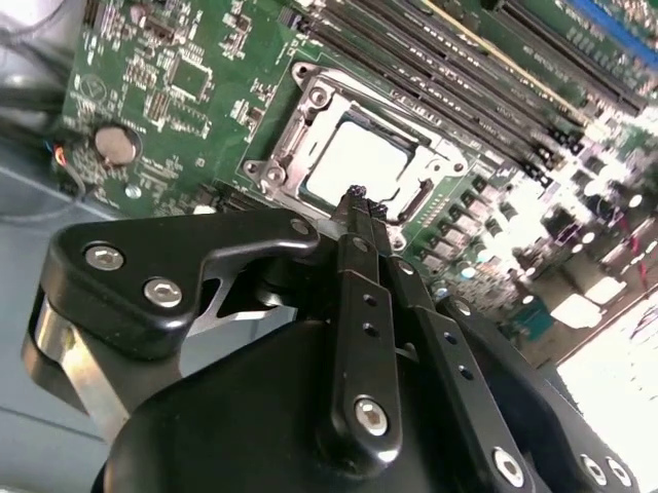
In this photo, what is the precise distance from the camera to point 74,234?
0.073 metres

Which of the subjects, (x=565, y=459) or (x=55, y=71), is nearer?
(x=565, y=459)

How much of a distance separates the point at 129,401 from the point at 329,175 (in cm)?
16.3

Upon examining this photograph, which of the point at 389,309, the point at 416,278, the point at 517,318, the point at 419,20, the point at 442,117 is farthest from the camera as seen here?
the point at 517,318

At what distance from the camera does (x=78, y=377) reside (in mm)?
72

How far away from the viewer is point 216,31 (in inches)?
7.21

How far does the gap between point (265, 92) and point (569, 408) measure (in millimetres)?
175

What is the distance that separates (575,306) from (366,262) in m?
0.176

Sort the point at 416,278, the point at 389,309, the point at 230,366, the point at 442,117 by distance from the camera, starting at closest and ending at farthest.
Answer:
the point at 230,366, the point at 389,309, the point at 416,278, the point at 442,117

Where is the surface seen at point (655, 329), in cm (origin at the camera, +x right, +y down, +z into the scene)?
(16.5, 4.3, 20.3)

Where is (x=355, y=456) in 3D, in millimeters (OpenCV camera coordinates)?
(4, 31, 59)

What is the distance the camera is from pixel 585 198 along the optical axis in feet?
0.734

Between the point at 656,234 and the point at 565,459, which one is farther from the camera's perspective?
the point at 656,234

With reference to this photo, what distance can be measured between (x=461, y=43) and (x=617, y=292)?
0.160 meters

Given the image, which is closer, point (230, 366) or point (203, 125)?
point (230, 366)

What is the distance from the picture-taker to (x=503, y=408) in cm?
9.4

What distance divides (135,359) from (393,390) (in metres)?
0.045

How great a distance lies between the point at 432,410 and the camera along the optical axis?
3.06 inches

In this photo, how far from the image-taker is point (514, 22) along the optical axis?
0.567 ft

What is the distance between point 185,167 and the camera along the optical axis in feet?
0.717

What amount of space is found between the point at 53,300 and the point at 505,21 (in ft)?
0.635

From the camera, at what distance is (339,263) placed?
0.348ft

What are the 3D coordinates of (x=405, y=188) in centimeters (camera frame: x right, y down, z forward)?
(4.1, -3.0, 21.6)
